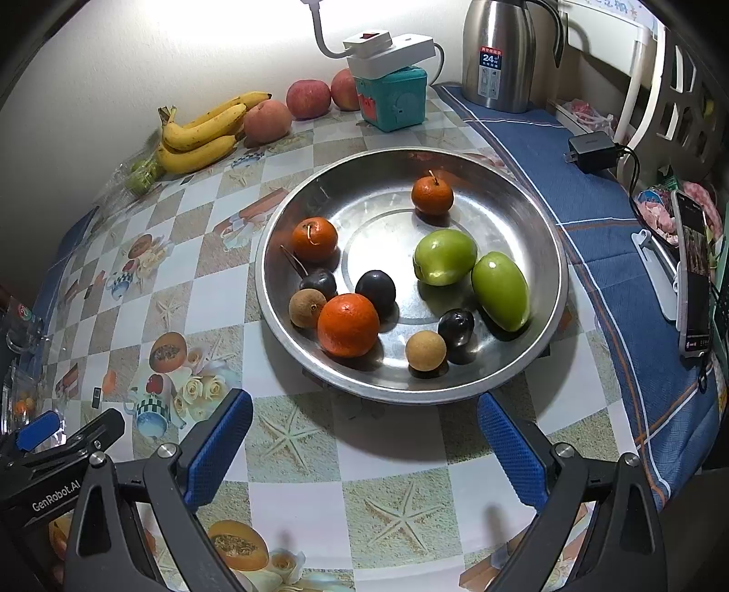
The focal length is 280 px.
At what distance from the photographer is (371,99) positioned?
28.0cm

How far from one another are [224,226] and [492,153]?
0.325 m

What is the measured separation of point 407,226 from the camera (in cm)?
23.4

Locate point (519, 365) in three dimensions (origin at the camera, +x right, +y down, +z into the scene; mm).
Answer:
(88, 29, 139)

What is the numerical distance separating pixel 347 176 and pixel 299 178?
0.075 metres

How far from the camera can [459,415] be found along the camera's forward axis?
0.533ft

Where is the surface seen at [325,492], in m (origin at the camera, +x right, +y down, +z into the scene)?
(-0.024, 0.113, 0.150)

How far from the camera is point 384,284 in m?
0.185

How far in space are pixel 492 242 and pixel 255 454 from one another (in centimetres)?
24.9

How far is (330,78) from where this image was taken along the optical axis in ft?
1.190

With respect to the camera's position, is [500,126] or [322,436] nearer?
[322,436]

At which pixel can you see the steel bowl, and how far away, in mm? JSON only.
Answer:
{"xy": [365, 182], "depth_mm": 251}

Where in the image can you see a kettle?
(501, 55)

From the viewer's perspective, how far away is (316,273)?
7.89 inches

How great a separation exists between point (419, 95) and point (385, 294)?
290 mm

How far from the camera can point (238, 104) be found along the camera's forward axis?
327 mm

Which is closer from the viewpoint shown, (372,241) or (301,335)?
(301,335)

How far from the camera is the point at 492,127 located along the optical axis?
12.06 inches

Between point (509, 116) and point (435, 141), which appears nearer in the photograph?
point (435, 141)
